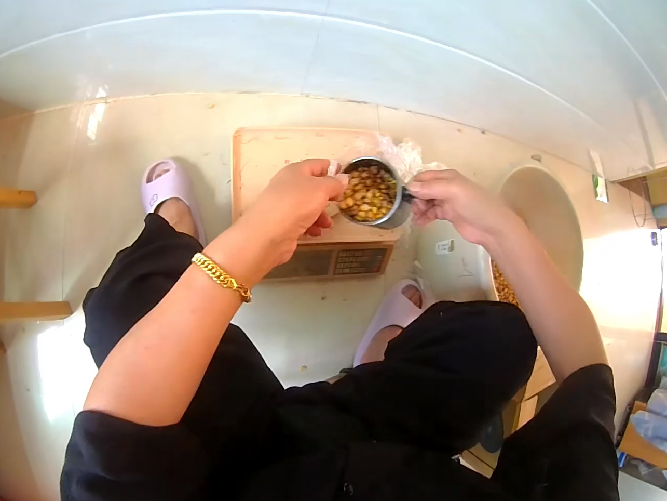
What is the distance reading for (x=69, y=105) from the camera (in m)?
0.58

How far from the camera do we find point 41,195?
56.4cm

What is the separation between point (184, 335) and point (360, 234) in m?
0.47

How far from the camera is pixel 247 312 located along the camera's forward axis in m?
0.70

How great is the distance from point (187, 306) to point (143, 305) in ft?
0.17

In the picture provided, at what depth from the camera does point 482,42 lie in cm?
48.1

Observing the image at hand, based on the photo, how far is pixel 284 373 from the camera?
692 millimetres

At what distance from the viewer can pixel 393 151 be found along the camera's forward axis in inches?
19.32

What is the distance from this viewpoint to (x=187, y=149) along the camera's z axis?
0.66m

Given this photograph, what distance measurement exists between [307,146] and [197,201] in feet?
0.86

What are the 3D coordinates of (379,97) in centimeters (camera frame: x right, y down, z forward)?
(12.8, -38.1, 74.0)

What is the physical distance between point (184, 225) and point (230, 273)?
384mm

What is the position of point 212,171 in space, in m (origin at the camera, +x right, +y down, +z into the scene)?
(-0.266, -0.179, 0.669)

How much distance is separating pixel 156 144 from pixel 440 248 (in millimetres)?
679

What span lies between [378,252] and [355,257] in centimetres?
5.0

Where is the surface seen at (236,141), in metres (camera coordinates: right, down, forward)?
(-0.180, -0.211, 0.571)

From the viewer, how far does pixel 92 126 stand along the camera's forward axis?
0.60 metres

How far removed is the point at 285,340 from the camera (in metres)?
0.70
